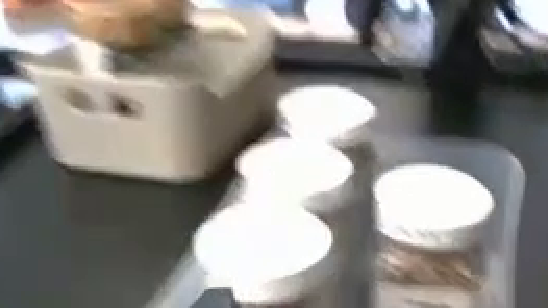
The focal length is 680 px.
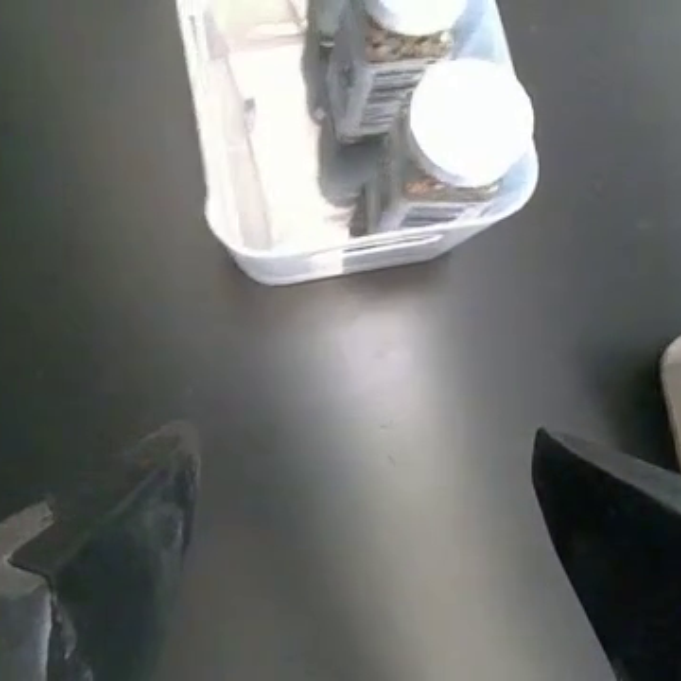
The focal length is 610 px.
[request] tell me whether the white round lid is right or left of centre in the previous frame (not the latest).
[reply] Right.
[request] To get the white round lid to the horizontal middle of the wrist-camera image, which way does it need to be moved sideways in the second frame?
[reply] Left.
